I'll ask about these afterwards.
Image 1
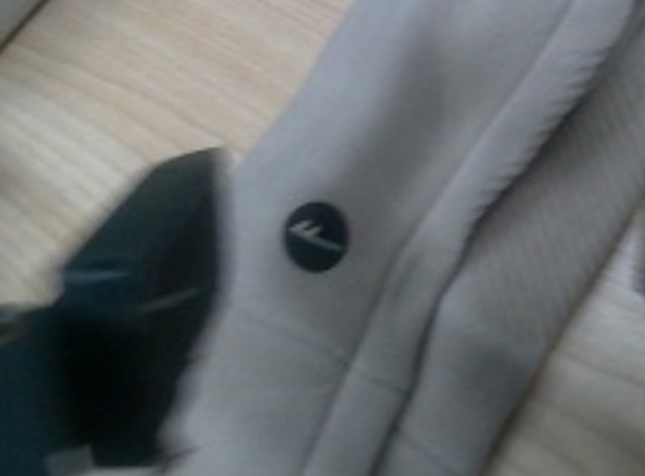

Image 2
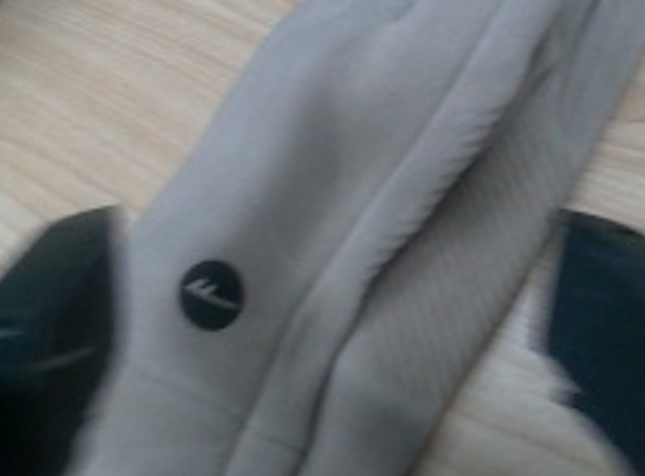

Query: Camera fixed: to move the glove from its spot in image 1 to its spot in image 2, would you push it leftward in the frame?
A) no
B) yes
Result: B) yes
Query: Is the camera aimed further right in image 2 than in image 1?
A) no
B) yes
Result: B) yes
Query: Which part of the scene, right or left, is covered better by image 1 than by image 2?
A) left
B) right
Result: A) left
